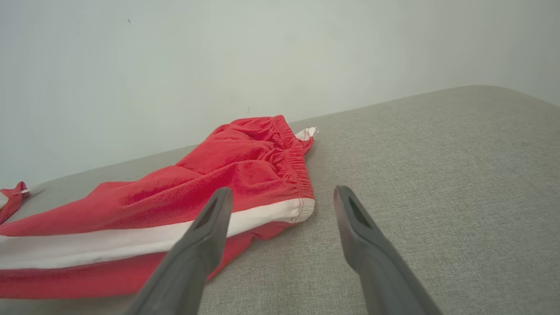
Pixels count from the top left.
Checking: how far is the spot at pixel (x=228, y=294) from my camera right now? 19.1 cm
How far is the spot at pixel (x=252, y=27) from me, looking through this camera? 58.2 cm
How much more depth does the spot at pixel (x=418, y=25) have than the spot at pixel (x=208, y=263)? 46.5 cm
